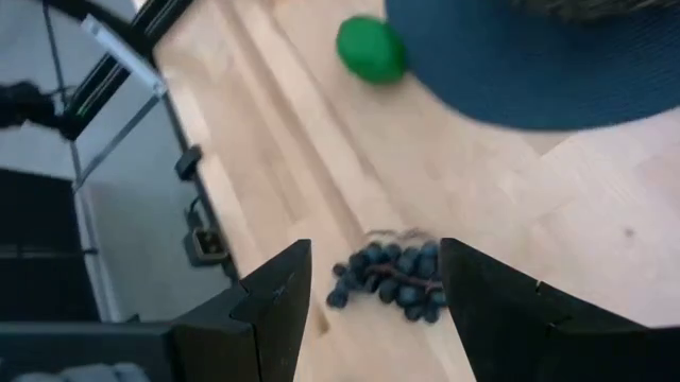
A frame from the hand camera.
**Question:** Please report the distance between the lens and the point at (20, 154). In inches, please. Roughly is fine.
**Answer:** 90 in.

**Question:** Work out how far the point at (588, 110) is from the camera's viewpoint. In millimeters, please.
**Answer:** 303 mm.

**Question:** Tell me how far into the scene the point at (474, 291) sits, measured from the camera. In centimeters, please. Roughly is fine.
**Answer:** 8 cm.

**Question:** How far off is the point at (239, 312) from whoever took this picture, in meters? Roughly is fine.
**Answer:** 0.06 m.

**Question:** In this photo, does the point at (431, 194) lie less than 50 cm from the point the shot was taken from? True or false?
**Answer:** True.

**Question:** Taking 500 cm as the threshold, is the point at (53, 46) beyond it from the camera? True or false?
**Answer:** False.

